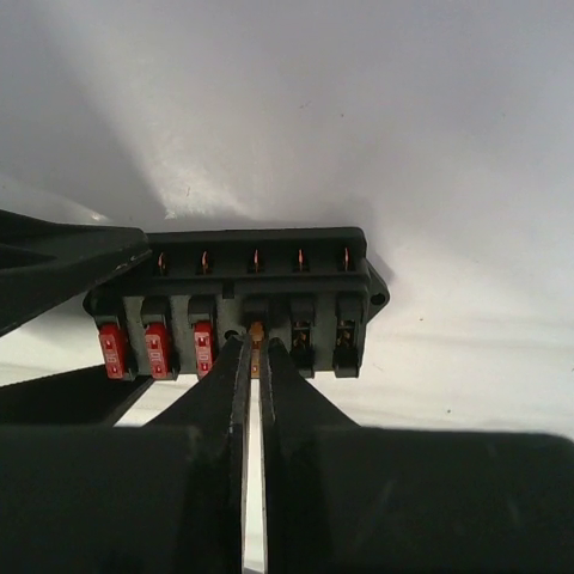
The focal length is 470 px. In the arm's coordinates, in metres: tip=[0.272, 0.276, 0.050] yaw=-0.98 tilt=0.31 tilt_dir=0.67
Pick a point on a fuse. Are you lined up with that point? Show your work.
Fuse: pixel (158, 340)
Where the gripper would land: (247, 330)
Error right in the image ≈ -0.029 m
Error up in the image ≈ 0.000 m
Image right, in the arm's axes = (cos(yaw), sin(yaw)) = (cos(-0.98), sin(-0.98)) = (0.557, -0.830)
Image up, in the arm's axes = (-sin(yaw), cos(yaw)) = (0.830, 0.557)
Move = error right * image right + error up * image up = -0.029 * (0.557, -0.830) + 0.000 * (0.830, 0.557) = (-0.016, 0.024) m
Goal = tip + move = (0.272, 0.276) + (-0.016, 0.024) = (0.256, 0.300) m
Distance to move = sqrt((-0.016)^2 + 0.024^2) = 0.029 m
Lined up (within 0.02 m)? 0.029 >= 0.02, so no
